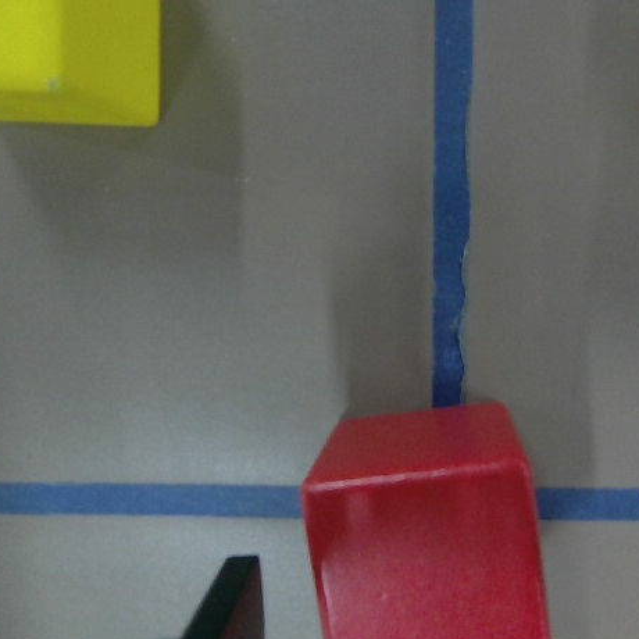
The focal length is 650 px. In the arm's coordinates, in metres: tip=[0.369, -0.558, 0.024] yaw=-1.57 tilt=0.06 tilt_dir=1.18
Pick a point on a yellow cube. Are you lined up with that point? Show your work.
Yellow cube: at (39, 61)
Going straight down, the gripper lands at: (453, 566)
Offset right in the picture ~ -0.079 m
Offset up in the picture ~ 0.115 m
Picture right, in the arm's axes = (cos(yaw), sin(yaw)) = (cos(-1.57), sin(-1.57)) = (0.001, -1.000)
Picture up, in the arm's axes = (-sin(yaw), cos(yaw)) = (1.000, 0.001)
Move = offset right * picture right + offset up * picture up = -0.079 * (0.001, -1.000) + 0.115 * (1.000, 0.001) = (0.115, 0.079) m
Target = tip + move = (0.369, -0.558) + (0.115, 0.079) = (0.484, -0.479) m
Distance to move = sqrt(0.115**2 + 0.079**2) = 0.140 m
Lined up (within 0.02 m)? 0.140 >= 0.02, so no
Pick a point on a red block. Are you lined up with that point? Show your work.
Red block: at (420, 499)
Going straight down, the gripper lands at: (453, 566)
Offset right in the picture ~ -0.007 m
Offset up in the picture ~ 0.026 m
Picture right, in the arm's axes = (cos(yaw), sin(yaw)) = (cos(-1.57), sin(-1.57)) = (0.001, -1.000)
Picture up, in the arm's axes = (-sin(yaw), cos(yaw)) = (1.000, 0.001)
Move = offset right * picture right + offset up * picture up = -0.007 * (0.001, -1.000) + 0.026 * (1.000, 0.001) = (0.026, 0.007) m
Target = tip + move = (0.369, -0.558) + (0.026, 0.007) = (0.395, -0.551) m
Distance to move = sqrt(0.026**2 + 0.007**2) = 0.027 m
Lined up (within 0.02 m)? 0.027 >= 0.02, so no
